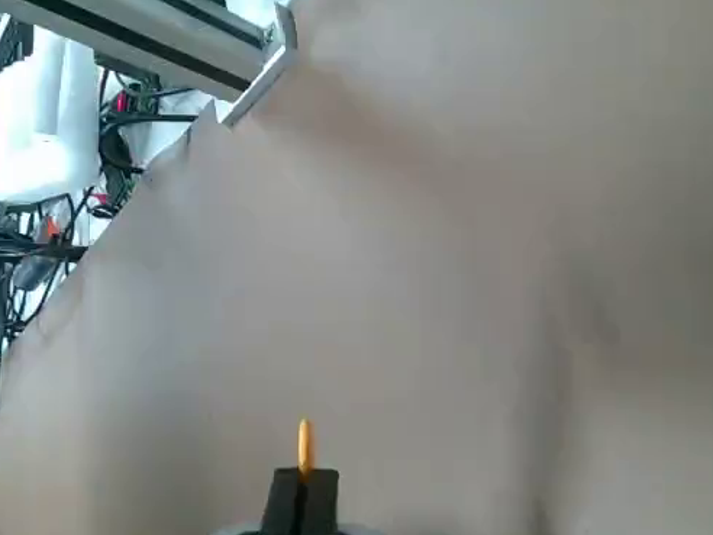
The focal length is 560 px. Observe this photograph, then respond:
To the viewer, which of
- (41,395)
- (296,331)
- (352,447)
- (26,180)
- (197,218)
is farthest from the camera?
(41,395)

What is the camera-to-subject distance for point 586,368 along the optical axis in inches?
7.90

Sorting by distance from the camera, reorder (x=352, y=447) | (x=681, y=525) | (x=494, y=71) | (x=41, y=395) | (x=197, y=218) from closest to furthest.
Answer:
(x=681, y=525), (x=494, y=71), (x=352, y=447), (x=197, y=218), (x=41, y=395)

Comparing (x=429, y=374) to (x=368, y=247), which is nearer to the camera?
(x=429, y=374)

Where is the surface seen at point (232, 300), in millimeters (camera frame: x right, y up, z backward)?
(-82, -22, -368)

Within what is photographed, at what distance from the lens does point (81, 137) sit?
538 mm

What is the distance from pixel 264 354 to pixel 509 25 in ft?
0.71

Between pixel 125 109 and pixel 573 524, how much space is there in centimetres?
50.9

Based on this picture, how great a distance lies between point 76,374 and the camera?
1.830 ft

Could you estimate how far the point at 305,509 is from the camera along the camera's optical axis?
124 millimetres

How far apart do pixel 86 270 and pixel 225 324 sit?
0.918ft

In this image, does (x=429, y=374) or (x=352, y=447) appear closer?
(x=429, y=374)

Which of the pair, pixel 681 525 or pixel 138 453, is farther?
pixel 138 453

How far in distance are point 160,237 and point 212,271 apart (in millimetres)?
95

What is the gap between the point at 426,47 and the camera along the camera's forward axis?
0.915 feet

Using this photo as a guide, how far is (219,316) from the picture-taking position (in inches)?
14.85

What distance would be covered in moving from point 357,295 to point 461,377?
0.07 metres

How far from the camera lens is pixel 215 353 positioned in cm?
37.6

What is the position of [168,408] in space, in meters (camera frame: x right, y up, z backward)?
(-0.141, -0.106, -0.411)

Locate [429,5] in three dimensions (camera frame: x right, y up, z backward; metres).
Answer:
(0.035, 0.128, -0.282)

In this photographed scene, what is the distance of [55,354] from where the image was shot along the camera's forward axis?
2.002 ft

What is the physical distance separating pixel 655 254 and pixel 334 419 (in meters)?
0.17

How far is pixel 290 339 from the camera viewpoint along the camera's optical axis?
0.32 meters
